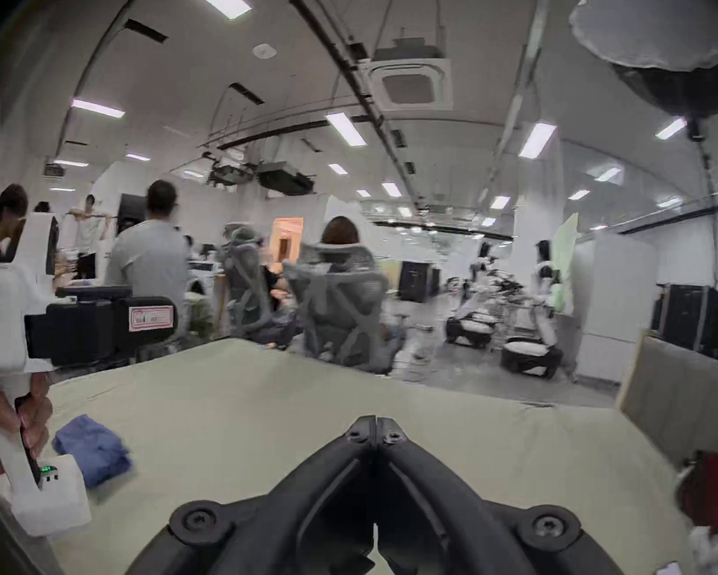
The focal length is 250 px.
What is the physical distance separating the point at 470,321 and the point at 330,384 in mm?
3040

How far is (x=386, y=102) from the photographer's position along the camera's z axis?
2.850 meters

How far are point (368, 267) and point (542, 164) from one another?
6.109 meters

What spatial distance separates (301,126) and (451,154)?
419.8 centimetres

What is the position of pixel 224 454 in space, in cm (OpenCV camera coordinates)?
(-31.5, 36.6, 43.6)

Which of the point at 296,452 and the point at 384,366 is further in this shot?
the point at 384,366

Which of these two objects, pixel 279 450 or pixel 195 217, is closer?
pixel 279 450

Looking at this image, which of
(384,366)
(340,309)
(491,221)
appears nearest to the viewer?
(340,309)

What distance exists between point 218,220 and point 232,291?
251.18 inches

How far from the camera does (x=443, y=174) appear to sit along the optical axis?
712.9 cm

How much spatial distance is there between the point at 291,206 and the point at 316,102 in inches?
134.57

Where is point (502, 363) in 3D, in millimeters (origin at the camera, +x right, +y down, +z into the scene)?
(1666, 871, 2522)

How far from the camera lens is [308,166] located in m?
7.201

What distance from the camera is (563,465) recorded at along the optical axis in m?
0.398

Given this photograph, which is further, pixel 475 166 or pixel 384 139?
pixel 475 166

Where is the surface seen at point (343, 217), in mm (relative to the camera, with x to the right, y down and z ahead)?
(-69, -308, 1091)

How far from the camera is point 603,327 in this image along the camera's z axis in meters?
1.891

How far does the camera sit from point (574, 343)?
223.0 centimetres

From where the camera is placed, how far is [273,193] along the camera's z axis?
750.0 centimetres

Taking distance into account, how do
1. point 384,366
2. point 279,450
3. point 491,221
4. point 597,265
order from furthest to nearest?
point 491,221
point 597,265
point 384,366
point 279,450

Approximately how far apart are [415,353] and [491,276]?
1.494 m

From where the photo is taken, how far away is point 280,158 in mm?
6656

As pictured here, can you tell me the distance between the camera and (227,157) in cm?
577.5
